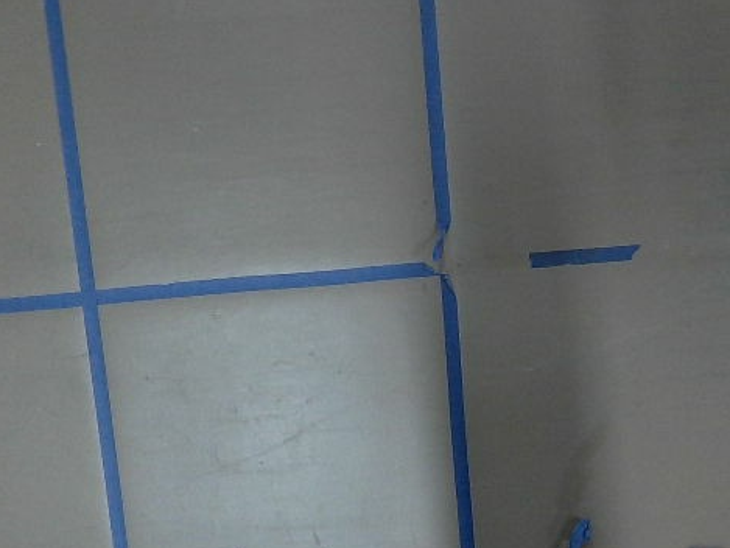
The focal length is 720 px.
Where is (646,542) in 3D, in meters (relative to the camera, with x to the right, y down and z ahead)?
(0.199, 0.190, 0.493)

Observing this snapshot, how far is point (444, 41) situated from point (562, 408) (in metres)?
0.26

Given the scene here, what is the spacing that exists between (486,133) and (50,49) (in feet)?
0.95

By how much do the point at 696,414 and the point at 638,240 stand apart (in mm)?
129

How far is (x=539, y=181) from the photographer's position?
477mm

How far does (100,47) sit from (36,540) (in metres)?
0.34

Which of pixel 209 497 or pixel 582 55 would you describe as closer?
pixel 582 55

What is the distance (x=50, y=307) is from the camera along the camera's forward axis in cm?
49.9

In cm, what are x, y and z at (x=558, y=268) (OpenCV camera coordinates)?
(13.1, -0.4, 48.0)

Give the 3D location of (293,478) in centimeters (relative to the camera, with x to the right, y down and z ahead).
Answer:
(-5.0, 14.2, 50.1)

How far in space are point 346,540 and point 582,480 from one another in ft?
0.56

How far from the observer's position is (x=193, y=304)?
0.49 meters

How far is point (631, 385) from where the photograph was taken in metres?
0.48

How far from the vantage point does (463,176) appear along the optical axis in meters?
0.48

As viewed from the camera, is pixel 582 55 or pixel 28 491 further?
pixel 28 491

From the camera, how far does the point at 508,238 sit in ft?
1.58

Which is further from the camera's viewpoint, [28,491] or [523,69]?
[28,491]

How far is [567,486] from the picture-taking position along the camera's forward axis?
49.2 centimetres

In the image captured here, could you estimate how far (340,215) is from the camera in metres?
0.48

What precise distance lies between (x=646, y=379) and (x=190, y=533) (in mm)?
335

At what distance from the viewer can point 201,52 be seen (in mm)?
481
